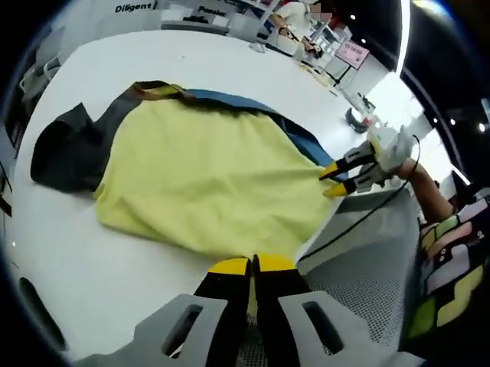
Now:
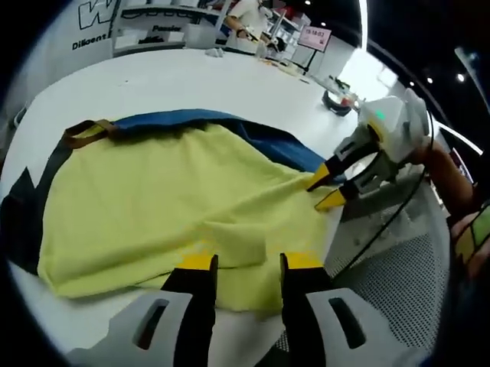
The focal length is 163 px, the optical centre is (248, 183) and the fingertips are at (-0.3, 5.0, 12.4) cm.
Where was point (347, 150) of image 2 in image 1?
[354, 156]
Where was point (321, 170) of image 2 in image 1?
[331, 166]
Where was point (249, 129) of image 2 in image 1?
[288, 125]
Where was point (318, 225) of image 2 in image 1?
[322, 206]
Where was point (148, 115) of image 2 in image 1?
[215, 93]
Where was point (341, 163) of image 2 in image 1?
[347, 164]
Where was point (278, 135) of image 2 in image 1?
[306, 135]
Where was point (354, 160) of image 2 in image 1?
[357, 165]
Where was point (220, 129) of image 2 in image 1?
[267, 119]
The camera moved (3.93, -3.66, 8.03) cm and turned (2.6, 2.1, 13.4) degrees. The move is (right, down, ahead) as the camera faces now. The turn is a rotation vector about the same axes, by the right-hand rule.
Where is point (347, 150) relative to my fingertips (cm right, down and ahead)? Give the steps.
Match in image 1: (354, 156)
Lens distortion: too large to triangulate
Estimated depth ≈ 19.6 cm
Right of the camera ≈ 14.1 cm
Down from the camera ≈ -4.7 cm
From the fingertips = (right, down, depth) - fingertips = (14.1, -4.7, 19.6) - (-0.3, 5.0, 12.4) = (14.4, -9.7, 7.2) cm
Between the fingers? no
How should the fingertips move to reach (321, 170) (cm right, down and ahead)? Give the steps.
Match in image 1: (331, 166)
Lens distortion: too large to triangulate
Estimated depth ≈ 22.1 cm
Right of the camera ≈ 10.6 cm
Down from the camera ≈ -1.9 cm
From the fingertips = (right, down, depth) - fingertips = (10.6, -1.9, 22.1) - (-0.3, 5.0, 12.4) = (10.9, -6.9, 9.7) cm
Between the fingers? no
